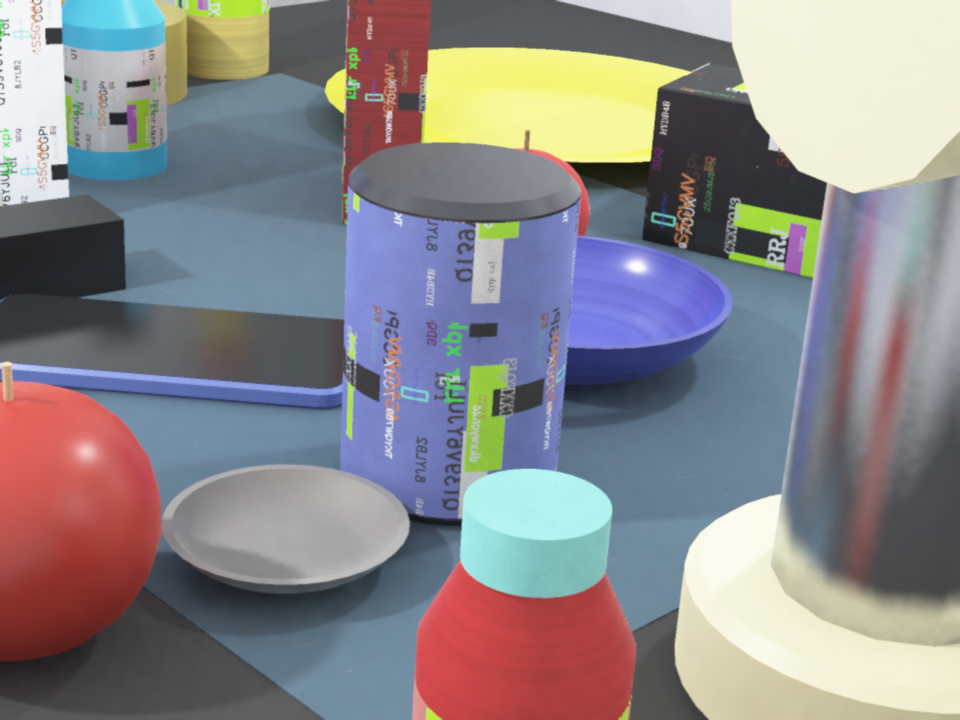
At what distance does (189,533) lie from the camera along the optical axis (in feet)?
1.65

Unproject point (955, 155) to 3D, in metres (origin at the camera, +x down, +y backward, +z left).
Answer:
(-0.044, -0.354, -0.102)

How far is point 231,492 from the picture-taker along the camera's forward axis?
527mm

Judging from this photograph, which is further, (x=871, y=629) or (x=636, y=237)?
(x=636, y=237)

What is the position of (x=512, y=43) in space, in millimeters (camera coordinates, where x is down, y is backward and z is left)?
(-233, -1211, -24)

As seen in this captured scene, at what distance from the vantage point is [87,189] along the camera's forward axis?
833 millimetres

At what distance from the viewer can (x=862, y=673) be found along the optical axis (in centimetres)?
40.7

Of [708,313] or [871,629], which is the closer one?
[871,629]

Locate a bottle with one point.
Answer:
(527,609)

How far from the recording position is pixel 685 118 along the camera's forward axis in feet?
2.56

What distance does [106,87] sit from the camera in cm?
83.0

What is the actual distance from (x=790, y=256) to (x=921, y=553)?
14.95 inches

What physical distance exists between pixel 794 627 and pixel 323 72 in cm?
74.2

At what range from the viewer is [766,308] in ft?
2.41

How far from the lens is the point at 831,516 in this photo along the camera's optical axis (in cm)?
41.9

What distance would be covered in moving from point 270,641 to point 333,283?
288 mm

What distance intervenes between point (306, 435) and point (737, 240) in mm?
283

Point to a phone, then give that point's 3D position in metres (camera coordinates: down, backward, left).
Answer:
[173, 350], at (-0.004, -0.631, 0.118)

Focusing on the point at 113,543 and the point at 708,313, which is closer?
the point at 113,543
